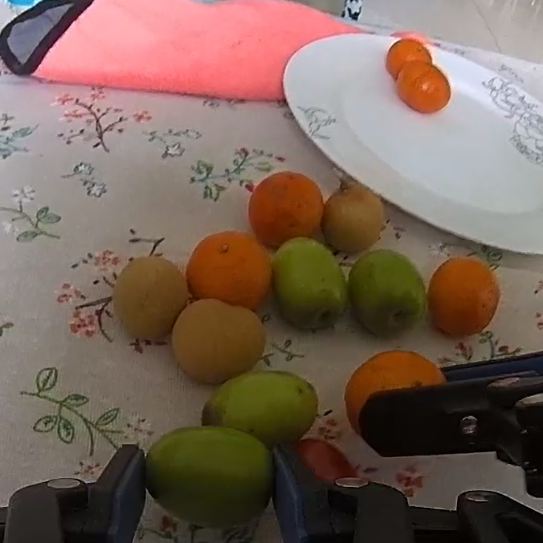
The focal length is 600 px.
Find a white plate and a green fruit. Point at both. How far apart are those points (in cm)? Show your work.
White plate: at (491, 169), depth ≈ 31.0 cm
Green fruit: at (214, 478), depth ≈ 13.9 cm
Gap in the image plane ≈ 20.0 cm
Depth gap = 31.0 − 13.9 = 17.1 cm
Distance = √(gap in the image plane² + depth gap²) = √(20.0² + 17.1²) = 26.3 cm
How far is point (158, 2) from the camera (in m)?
0.335
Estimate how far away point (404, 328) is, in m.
0.220
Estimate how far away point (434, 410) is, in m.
0.147
